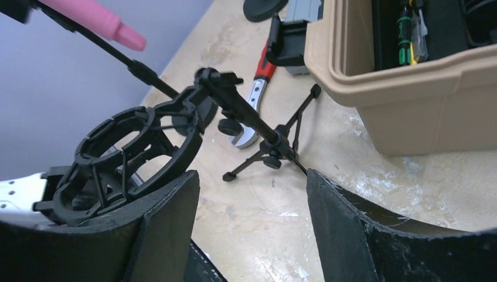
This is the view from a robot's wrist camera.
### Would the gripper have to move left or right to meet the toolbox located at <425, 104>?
Pretty sure it's right.

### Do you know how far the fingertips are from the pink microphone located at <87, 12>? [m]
Roughly 0.287 metres.

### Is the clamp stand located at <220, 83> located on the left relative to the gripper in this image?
Yes

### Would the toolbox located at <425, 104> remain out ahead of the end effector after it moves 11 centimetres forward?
No

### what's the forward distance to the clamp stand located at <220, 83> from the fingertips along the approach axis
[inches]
Something like 3.5 inches.

